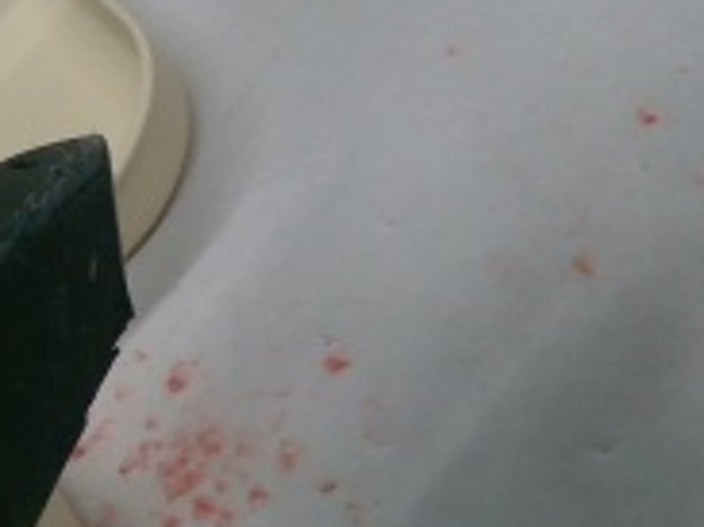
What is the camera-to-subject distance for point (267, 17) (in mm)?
188

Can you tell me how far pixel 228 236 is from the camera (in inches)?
6.64

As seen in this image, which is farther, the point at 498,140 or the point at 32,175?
the point at 498,140

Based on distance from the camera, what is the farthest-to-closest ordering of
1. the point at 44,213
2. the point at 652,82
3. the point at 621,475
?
the point at 652,82 → the point at 621,475 → the point at 44,213

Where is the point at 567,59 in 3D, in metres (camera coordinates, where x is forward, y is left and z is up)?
(0.154, -0.040, 0.038)

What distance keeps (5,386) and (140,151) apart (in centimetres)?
9.0

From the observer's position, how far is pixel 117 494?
156 millimetres

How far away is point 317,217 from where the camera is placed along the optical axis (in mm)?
162

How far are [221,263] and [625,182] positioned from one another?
0.078 meters

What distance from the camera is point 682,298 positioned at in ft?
0.425

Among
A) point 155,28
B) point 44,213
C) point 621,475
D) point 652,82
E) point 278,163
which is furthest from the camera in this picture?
point 155,28

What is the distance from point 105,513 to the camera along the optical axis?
155mm

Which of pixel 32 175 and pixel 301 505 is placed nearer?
pixel 32 175

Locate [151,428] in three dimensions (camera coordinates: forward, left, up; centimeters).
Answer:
(15.8, 3.7, -3.1)

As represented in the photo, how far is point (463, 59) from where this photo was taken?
0.163 metres

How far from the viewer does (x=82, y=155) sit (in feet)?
0.336

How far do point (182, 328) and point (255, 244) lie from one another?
0.022 meters

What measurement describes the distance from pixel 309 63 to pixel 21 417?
0.115 metres

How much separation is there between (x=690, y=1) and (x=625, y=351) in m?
0.066

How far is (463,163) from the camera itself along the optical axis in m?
0.154

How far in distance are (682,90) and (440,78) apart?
0.046m

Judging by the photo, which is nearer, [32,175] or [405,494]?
[32,175]

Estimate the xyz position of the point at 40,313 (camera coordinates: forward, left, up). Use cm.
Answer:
(8.6, 3.2, -0.5)
